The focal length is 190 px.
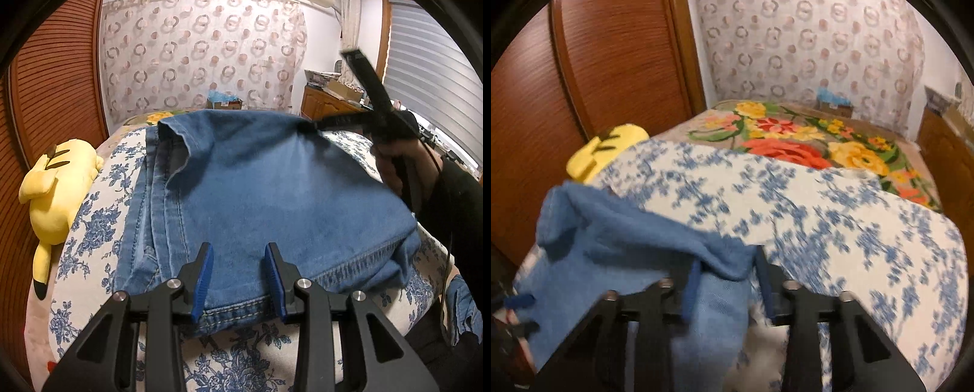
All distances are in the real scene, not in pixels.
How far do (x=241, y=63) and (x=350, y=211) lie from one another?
2075 mm

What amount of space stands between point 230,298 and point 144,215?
4.19 inches

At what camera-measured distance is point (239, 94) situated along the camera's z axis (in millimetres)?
1862

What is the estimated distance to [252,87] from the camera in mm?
1834

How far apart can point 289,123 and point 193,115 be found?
12.2cm

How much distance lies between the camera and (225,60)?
157.8 centimetres

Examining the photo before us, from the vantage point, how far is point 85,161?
16.74 inches

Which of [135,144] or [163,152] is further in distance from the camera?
[135,144]

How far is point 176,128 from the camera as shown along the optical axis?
0.537 feet

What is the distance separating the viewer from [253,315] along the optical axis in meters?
0.09

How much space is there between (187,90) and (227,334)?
2.08m

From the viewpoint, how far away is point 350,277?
10.9cm

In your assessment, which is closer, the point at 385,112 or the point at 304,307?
the point at 304,307

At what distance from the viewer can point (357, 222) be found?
0.14 meters

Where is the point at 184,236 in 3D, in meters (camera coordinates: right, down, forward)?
(-0.042, 0.030, 0.131)

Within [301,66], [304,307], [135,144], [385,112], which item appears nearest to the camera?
[304,307]

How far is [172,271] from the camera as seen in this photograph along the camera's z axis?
10.9 centimetres

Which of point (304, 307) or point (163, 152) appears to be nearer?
point (304, 307)

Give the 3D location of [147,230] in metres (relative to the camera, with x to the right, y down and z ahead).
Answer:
(-0.077, 0.028, 0.137)

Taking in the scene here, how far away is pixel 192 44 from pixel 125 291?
6.873ft

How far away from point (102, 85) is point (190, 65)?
1.01m

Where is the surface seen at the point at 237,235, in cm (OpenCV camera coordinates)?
(-0.3, 2.9, 13.5)

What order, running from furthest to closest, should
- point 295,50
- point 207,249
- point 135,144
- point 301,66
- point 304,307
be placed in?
1. point 301,66
2. point 295,50
3. point 135,144
4. point 207,249
5. point 304,307
